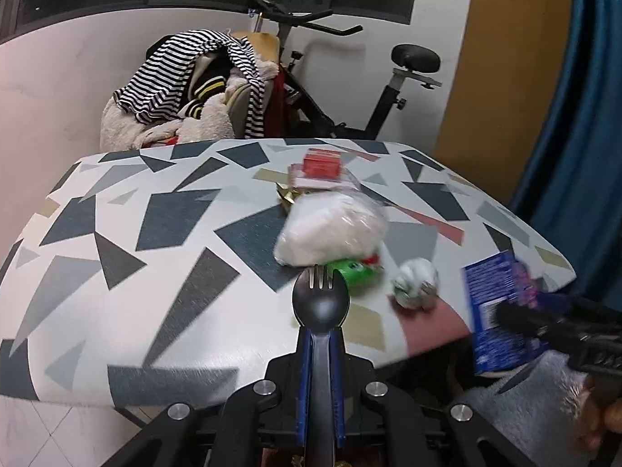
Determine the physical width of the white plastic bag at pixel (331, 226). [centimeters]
about 6.9 cm
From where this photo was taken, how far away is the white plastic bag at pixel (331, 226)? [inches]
about 9.9 in
